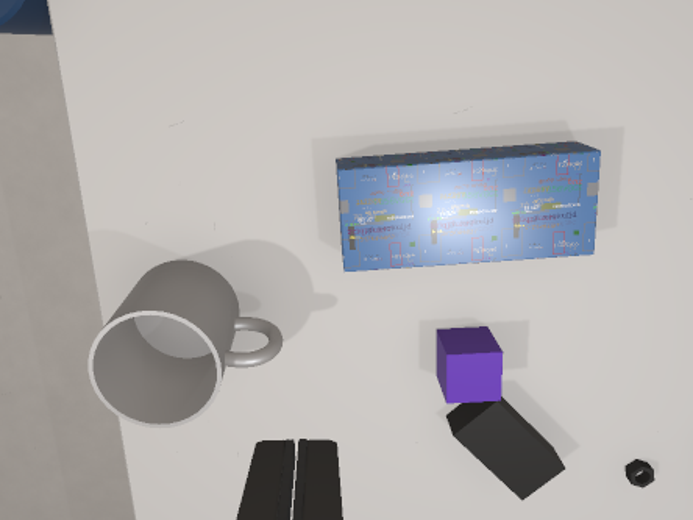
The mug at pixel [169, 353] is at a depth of 47 centimetres.
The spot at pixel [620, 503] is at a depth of 54 centimetres.
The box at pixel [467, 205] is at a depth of 40 centimetres.
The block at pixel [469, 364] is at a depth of 44 centimetres.
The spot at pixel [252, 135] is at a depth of 41 centimetres.
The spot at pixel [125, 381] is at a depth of 41 centimetres.
